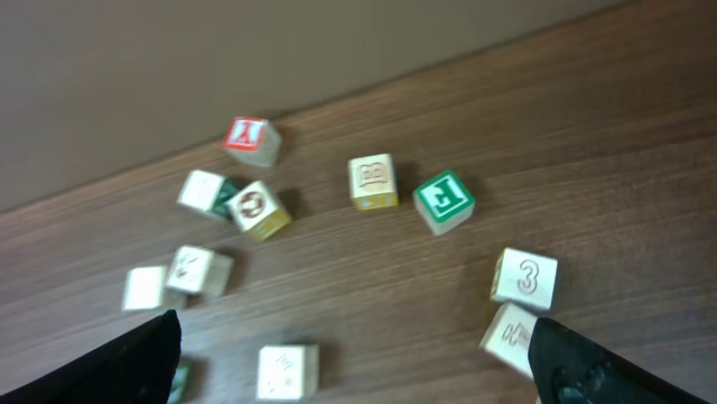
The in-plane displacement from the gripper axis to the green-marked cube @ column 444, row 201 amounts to 59 mm right and 31 mm down.
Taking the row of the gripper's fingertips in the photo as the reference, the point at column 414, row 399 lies below it.
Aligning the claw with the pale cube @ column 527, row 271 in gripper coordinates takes 104 mm right and 60 mm down.
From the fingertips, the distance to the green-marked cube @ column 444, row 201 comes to 166 mm.
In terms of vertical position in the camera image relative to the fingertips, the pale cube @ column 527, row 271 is further up.
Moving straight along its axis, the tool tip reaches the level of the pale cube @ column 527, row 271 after 112 mm.
